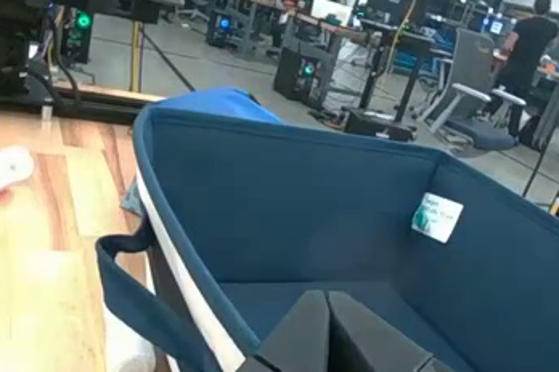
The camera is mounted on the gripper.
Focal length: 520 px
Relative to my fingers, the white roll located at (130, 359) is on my left.
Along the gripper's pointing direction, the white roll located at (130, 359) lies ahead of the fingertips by 15.0 cm.
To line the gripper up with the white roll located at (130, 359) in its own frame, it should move 9.6 cm to the left and 12.1 cm down.
